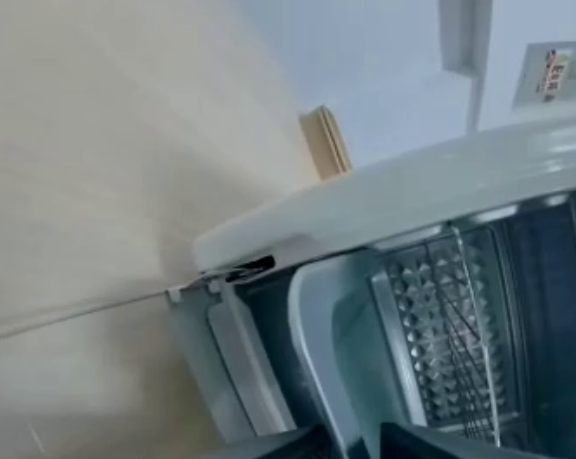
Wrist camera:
Prompt: Next: depth of the spot at [276, 120] minus depth of the spot at [516, 246]. (Unit: centimetres) Format: JSON
Response: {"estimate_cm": 15.2}

Prompt: At which pixel can you see the rack, and how far away, in centimetres? Format: JSON
Response: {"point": [477, 352], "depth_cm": 26.5}

Prompt: How far is the spot at [299, 246] from where the picture was taken (centimetres)? Format: JSON
Response: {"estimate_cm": 11.2}

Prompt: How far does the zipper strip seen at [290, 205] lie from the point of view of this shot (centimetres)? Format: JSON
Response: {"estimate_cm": null}

